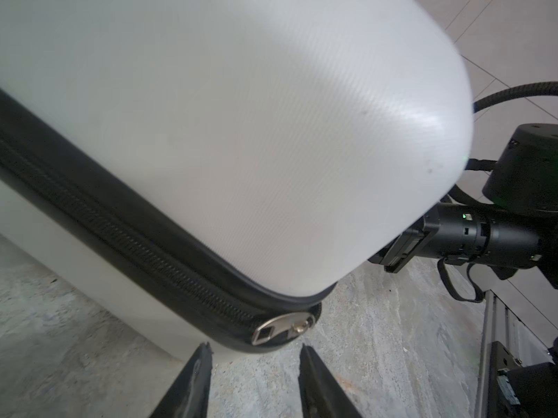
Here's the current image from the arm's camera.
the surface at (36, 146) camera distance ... 7.7 cm.
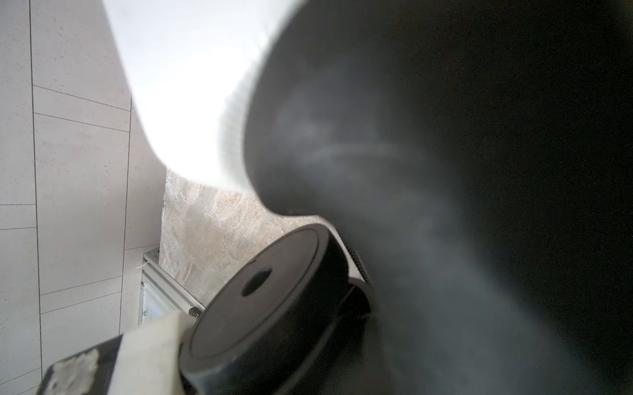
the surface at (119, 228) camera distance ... 48.6 cm.
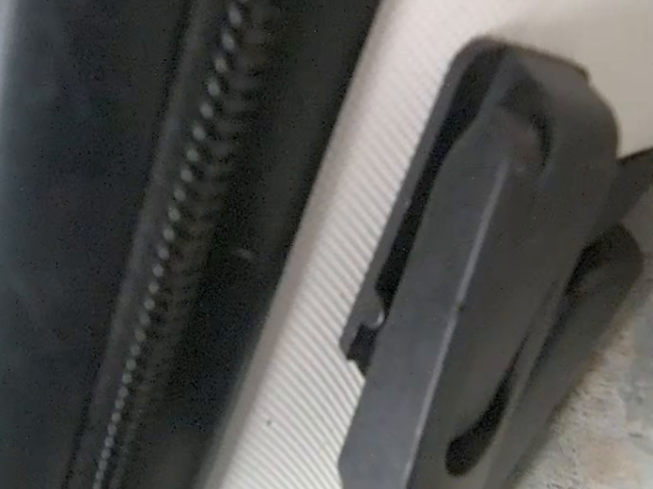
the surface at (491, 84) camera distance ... 6.6 cm.
